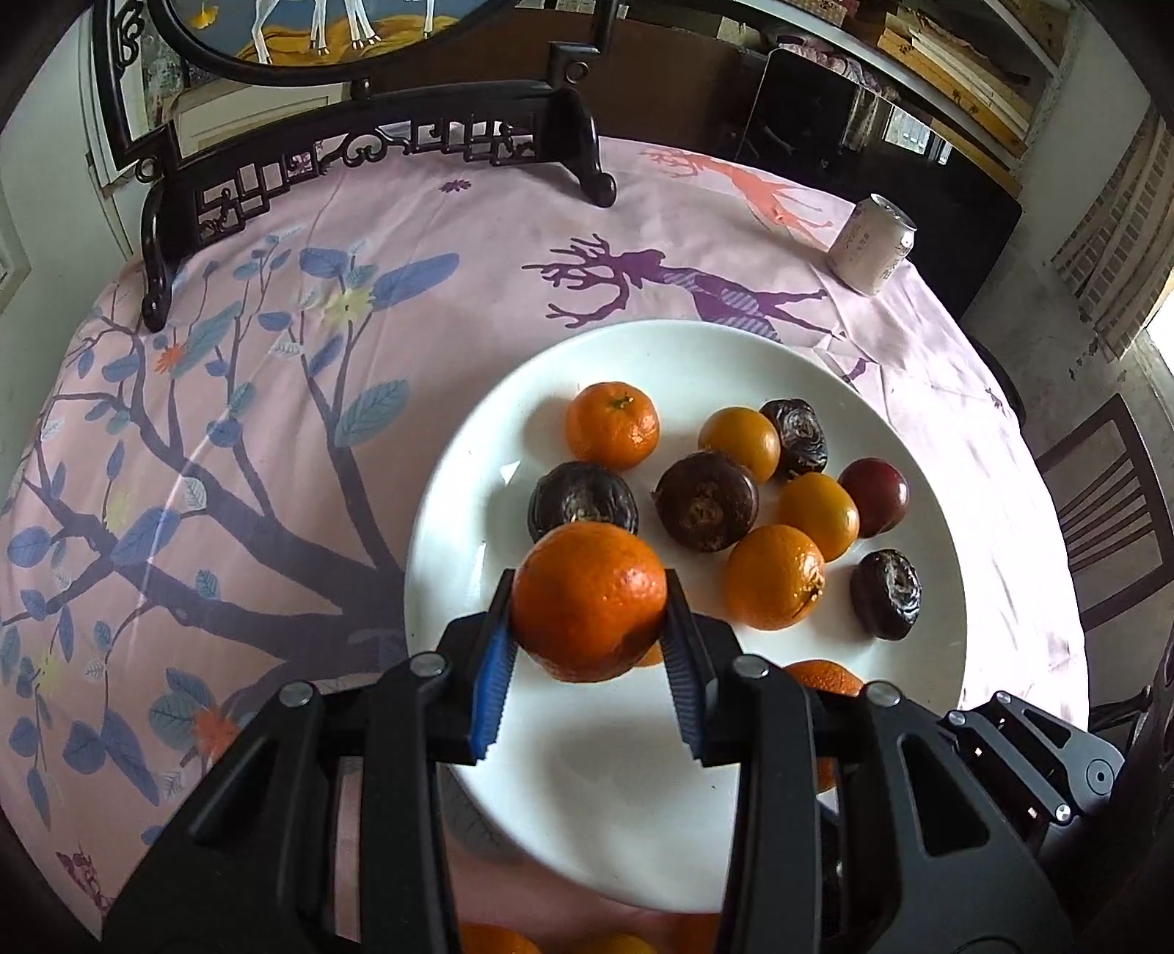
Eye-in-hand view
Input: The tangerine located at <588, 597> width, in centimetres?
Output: The tangerine located at <588, 597>: about 4 centimetres.
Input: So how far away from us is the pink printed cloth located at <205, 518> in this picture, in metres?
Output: Around 0.15 metres.
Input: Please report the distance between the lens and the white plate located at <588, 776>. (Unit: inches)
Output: Estimated at 5 inches.
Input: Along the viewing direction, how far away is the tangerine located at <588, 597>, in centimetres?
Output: The tangerine located at <588, 597> sits about 9 centimetres away.
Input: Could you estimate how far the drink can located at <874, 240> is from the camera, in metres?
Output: That's 0.30 metres.
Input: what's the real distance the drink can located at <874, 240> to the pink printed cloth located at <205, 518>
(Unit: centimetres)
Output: It's about 51 centimetres.
